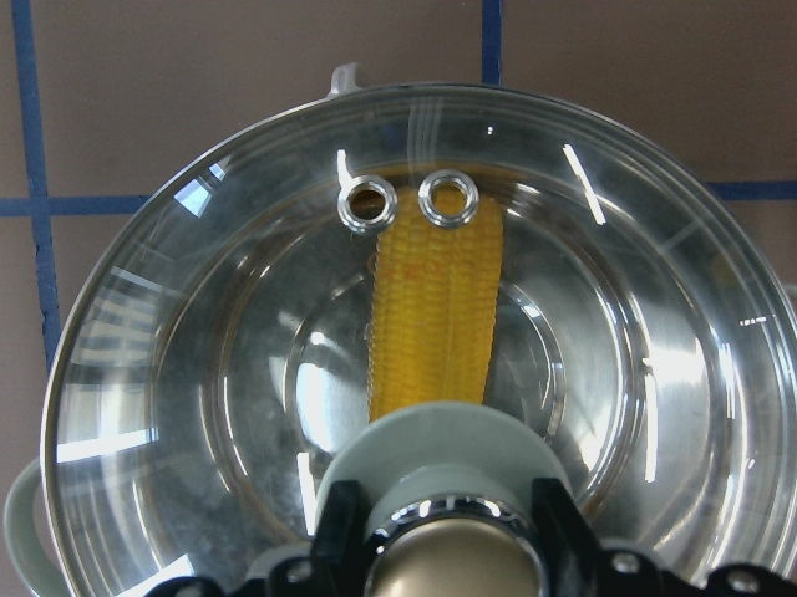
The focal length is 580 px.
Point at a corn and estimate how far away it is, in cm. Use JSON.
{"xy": [435, 322], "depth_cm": 22.1}
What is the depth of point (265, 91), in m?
0.297
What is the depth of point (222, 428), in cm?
24.1
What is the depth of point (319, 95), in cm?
29.7
